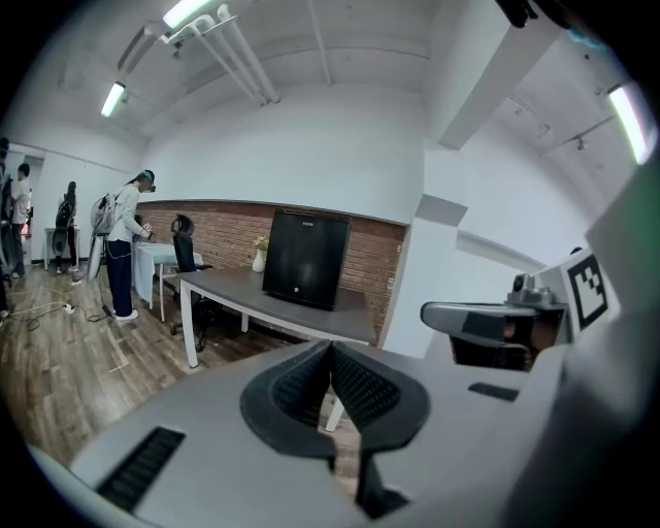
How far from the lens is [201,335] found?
1252 millimetres

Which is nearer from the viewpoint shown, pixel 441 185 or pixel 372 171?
pixel 441 185

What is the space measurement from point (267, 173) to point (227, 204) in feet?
2.301

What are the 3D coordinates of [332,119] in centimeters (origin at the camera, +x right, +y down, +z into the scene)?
(3.5, -151.4, 128.1)

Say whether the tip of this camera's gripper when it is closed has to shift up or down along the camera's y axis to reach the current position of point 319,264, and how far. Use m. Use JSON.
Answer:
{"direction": "up", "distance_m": 0.050}

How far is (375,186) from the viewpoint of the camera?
1275 millimetres

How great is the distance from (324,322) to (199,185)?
2.363 meters

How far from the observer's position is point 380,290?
1462 mm

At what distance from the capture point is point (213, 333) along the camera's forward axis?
1.413m

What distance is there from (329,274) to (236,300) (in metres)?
0.483

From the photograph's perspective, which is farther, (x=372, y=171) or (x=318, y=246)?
(x=372, y=171)

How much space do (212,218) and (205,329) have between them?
4.533 ft

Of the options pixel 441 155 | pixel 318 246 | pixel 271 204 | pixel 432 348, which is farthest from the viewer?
pixel 271 204

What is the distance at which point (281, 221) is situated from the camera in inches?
31.44

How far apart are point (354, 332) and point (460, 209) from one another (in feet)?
4.066

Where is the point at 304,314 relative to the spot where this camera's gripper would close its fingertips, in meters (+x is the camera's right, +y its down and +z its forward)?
(-0.124, 0.185, 0.607)

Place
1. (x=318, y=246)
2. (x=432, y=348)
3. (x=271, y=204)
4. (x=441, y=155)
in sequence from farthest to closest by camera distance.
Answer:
(x=271, y=204), (x=432, y=348), (x=441, y=155), (x=318, y=246)

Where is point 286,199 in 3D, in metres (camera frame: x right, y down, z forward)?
(-0.415, -0.621, 1.412)

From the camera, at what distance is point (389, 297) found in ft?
4.776

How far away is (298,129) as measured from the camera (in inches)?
52.91

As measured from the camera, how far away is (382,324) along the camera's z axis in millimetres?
1490

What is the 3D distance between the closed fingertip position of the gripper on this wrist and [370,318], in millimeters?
781

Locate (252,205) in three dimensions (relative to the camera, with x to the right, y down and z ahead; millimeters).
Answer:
(-876, -663, 1610)

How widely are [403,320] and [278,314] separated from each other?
3.553 feet

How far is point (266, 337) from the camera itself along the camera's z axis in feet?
5.405

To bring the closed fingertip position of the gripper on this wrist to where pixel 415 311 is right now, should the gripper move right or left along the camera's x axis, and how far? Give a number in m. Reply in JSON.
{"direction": "right", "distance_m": 0.735}

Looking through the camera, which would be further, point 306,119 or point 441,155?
point 306,119
